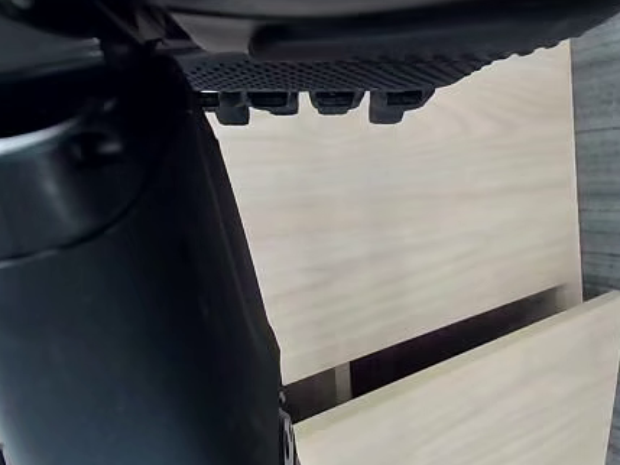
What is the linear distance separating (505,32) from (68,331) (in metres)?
0.065

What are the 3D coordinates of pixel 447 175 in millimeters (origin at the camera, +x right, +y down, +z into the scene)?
(159, -66, 525)

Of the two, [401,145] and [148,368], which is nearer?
[148,368]

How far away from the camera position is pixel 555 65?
0.664m

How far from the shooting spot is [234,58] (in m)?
0.067

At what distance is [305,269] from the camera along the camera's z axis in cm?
41.4

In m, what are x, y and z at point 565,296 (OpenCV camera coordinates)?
(0.379, 0.096, 0.695)

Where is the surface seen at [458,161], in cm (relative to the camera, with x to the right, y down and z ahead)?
(17.7, -8.5, 53.8)

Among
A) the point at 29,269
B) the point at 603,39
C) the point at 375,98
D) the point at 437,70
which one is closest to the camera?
the point at 29,269

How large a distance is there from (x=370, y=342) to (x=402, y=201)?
0.501ft

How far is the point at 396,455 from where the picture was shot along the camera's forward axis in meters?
0.447

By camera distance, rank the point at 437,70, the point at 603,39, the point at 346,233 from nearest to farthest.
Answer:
the point at 437,70, the point at 346,233, the point at 603,39

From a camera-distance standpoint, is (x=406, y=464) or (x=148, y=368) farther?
(x=406, y=464)

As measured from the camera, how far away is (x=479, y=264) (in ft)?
1.853

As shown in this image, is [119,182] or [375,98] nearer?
[119,182]

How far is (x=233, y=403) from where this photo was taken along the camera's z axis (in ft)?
0.205

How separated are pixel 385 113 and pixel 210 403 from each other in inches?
4.07

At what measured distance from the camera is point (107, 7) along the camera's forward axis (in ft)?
0.159

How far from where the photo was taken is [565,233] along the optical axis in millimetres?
690

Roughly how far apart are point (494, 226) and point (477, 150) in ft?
0.328

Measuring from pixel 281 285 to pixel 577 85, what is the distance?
1.932 ft

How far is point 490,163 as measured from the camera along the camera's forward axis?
1.883 feet

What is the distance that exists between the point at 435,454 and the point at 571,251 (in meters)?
0.400
